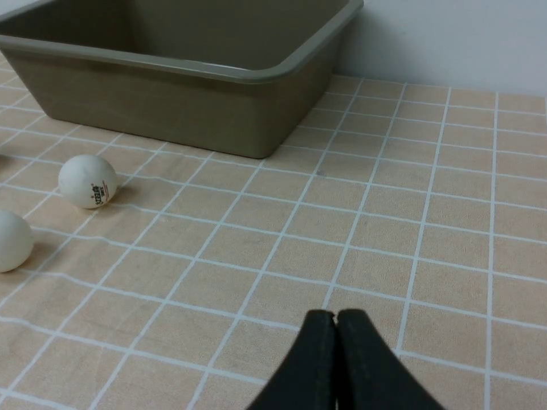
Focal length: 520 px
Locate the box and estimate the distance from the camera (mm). 171,107, 440 mm
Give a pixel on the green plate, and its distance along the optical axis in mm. There isn't a green plate in this view.
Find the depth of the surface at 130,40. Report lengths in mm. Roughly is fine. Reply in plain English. The distance between the lens and the surface at 130,40 is 632 mm.
